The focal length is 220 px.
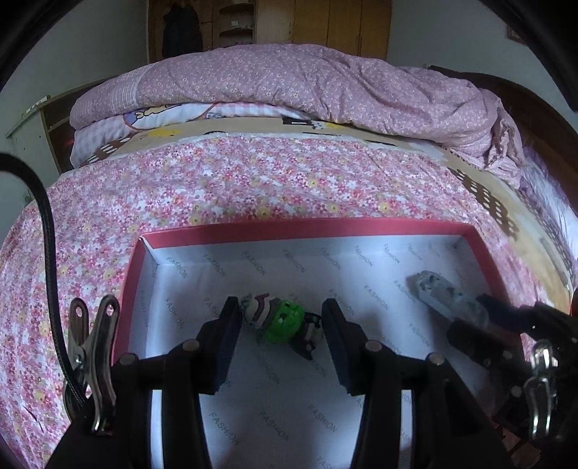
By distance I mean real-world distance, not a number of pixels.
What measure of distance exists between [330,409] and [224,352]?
0.233 feet

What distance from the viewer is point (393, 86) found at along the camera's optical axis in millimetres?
412

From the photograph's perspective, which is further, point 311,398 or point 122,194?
point 122,194

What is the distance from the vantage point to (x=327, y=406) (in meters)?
0.098

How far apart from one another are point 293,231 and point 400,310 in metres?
0.094

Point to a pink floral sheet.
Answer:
(216,188)

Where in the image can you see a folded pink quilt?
(307,83)

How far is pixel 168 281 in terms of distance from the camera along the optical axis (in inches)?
5.20

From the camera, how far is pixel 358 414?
3.73 inches

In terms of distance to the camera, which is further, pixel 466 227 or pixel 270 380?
pixel 466 227

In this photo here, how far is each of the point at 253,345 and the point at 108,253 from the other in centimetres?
15.2

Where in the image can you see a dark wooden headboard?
[523, 105]

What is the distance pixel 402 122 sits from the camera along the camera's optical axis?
0.428 m

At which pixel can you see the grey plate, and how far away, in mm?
(437, 294), 127 mm

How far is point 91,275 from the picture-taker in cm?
13.5

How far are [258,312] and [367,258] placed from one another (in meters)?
0.093

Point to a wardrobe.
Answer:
(325, 25)

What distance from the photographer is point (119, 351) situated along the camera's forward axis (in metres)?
0.080

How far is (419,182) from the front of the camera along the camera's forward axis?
0.986 feet

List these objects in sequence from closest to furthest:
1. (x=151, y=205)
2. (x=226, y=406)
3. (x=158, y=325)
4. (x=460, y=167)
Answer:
1. (x=226, y=406)
2. (x=158, y=325)
3. (x=151, y=205)
4. (x=460, y=167)

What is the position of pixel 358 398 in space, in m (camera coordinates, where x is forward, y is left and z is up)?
(0.100, -0.046, -0.088)

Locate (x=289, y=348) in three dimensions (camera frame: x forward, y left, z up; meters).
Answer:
(0.116, -0.006, -0.058)
